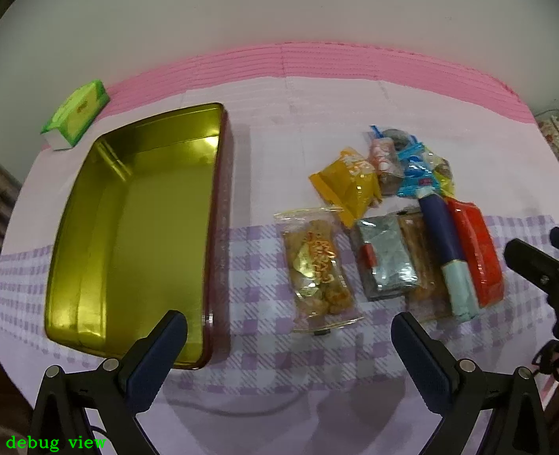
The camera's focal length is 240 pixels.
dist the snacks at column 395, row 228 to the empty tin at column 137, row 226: 9 inches.
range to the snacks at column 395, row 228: 7 inches.
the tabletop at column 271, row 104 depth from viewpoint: 11 inches.
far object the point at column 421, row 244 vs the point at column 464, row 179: The point at column 464, row 179.
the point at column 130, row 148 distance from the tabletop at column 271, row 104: 7 inches.
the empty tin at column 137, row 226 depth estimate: 9 inches.
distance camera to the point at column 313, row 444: 5 inches.
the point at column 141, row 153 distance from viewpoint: 10 inches.
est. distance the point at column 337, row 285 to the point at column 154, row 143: 10 inches.
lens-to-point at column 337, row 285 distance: 6 inches.
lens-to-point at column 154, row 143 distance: 10 inches.
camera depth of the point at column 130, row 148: 10 inches.
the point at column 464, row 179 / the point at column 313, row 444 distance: 12 inches.
